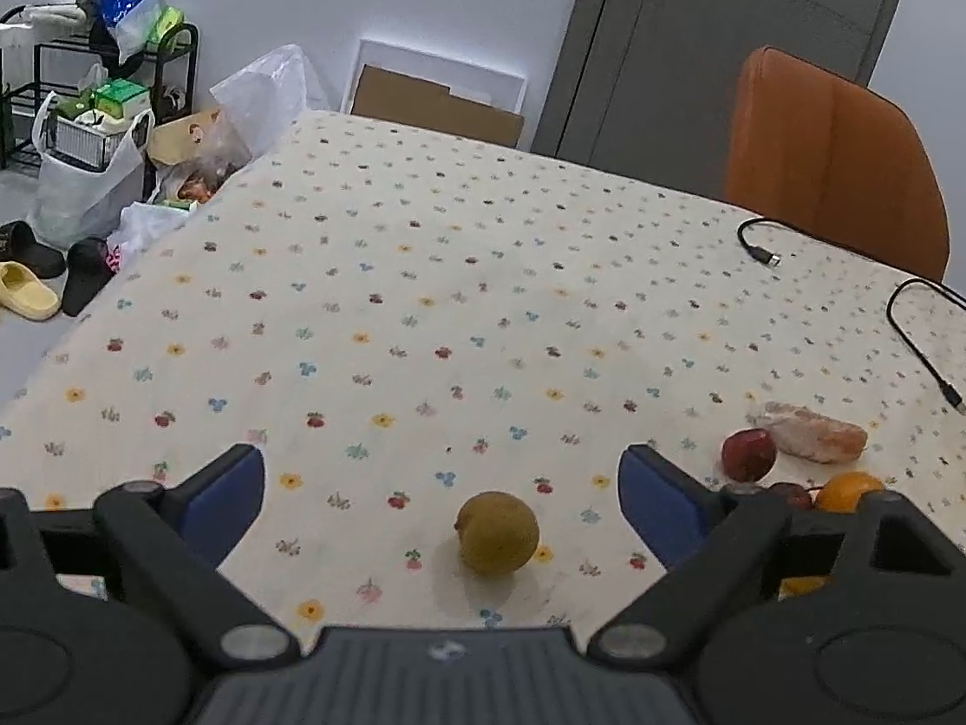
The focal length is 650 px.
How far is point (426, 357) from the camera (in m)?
0.292
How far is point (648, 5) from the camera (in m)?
1.524
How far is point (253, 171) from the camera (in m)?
0.406
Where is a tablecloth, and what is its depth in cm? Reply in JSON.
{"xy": [418, 321], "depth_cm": 31.3}
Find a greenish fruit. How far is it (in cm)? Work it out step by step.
Position in the image: (498, 533)
Opposite edges: (458, 541), (539, 527)
Span in the image = √((539 - 458)² + (541 - 527)²) = 82 px
True span ≈ 2.6 cm
Depth = focal length · true span / span in the image = 650 · 2.6 / 82 = 20.6 cm
